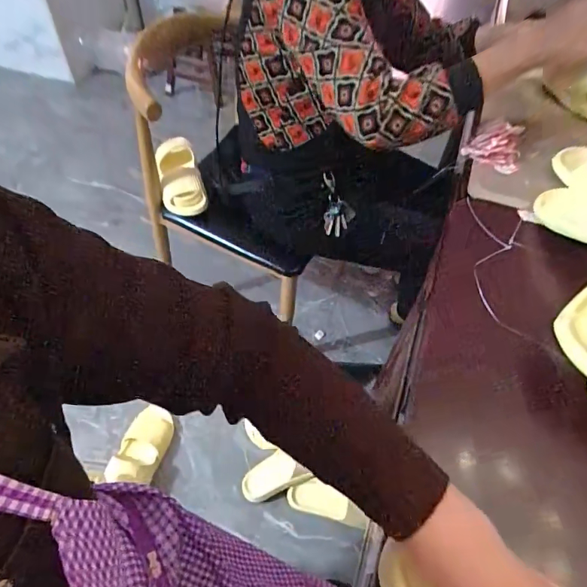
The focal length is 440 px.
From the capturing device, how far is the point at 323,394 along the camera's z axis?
331mm

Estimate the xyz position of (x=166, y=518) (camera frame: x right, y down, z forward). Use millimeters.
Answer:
(-136, 242, 472)

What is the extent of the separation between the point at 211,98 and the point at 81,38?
65.9 centimetres

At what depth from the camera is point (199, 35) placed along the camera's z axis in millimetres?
1777

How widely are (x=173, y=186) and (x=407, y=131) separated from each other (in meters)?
0.60

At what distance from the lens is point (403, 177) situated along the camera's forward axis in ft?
2.94

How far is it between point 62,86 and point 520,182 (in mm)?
2094

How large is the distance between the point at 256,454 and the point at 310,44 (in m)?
0.94

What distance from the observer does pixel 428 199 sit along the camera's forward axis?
912mm

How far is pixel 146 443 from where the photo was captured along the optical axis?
3.613ft

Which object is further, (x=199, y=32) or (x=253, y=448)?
(x=199, y=32)

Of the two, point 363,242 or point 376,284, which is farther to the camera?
point 376,284

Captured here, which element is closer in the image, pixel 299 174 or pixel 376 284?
pixel 299 174

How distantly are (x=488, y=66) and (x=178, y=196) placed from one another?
69.2 centimetres

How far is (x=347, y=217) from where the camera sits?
0.95 metres

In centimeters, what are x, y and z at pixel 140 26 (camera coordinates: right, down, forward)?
(-68.2, -118.7, 195.6)

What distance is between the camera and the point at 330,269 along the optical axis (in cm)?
150.0

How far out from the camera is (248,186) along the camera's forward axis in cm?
101.0

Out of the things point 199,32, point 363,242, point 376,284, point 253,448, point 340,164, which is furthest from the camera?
point 199,32

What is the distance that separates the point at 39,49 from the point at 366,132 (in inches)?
79.03

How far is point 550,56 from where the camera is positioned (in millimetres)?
640

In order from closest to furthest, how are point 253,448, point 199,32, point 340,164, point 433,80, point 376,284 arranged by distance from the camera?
point 433,80
point 340,164
point 253,448
point 376,284
point 199,32

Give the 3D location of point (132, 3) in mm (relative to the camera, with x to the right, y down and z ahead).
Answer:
(-685, -1232, 1866)
